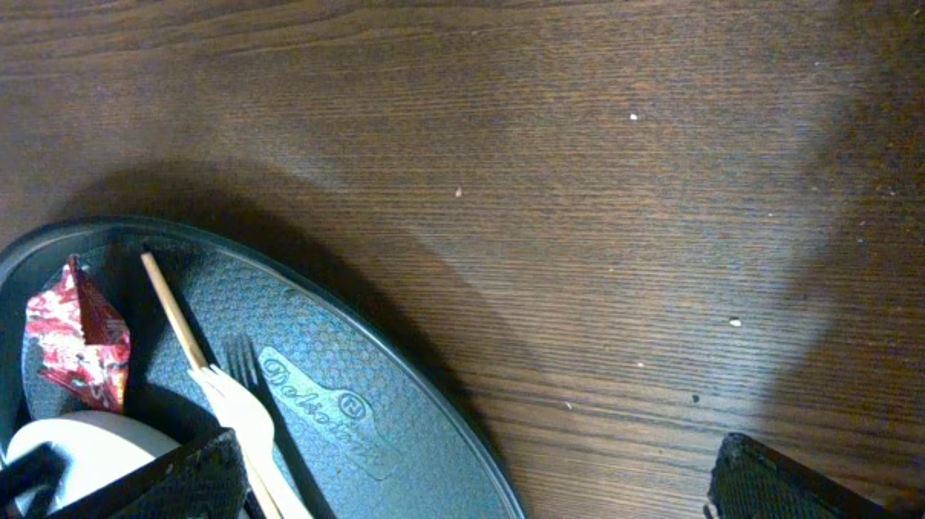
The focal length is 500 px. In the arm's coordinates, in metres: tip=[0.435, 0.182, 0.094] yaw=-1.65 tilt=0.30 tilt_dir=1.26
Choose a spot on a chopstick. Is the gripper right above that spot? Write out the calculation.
Chopstick: at (181, 328)
Spot straight below the gripper: (558, 276)
Gap right in the picture ~ -0.184 m
Gap up in the picture ~ -0.047 m
Picture right, in the arm's axes = (cos(yaw), sin(yaw)) = (cos(-1.65), sin(-1.65)) = (-0.079, -0.997)
Picture up, in the arm's axes = (-sin(yaw), cos(yaw)) = (0.997, -0.079)
Move = gap right * picture right + gap up * picture up = -0.184 * (-0.079, -0.997) + (-0.047) * (0.997, -0.079) = (-0.032, 0.187) m
Target = tip + move = (0.435, 0.182) + (-0.032, 0.187) = (0.403, 0.369) m
Length of the move = sqrt((-0.032)**2 + 0.187**2) = 0.190 m
Lined up (within 0.02 m)? 0.190 >= 0.02, so no
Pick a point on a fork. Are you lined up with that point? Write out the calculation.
Fork: at (245, 415)
Spot straight below the gripper: (558, 276)
Gap right in the picture ~ -0.153 m
Gap up in the picture ~ -0.091 m
Picture right, in the arm's axes = (cos(yaw), sin(yaw)) = (cos(-1.65), sin(-1.65)) = (-0.079, -0.997)
Picture up, in the arm's axes = (-sin(yaw), cos(yaw)) = (0.997, -0.079)
Move = gap right * picture right + gap up * picture up = -0.153 * (-0.079, -0.997) + (-0.091) * (0.997, -0.079) = (-0.079, 0.160) m
Target = tip + move = (0.435, 0.182) + (-0.079, 0.160) = (0.356, 0.342) m
Length of the move = sqrt((-0.079)**2 + 0.160**2) = 0.178 m
Lined up (within 0.02 m)? 0.178 >= 0.02, so no
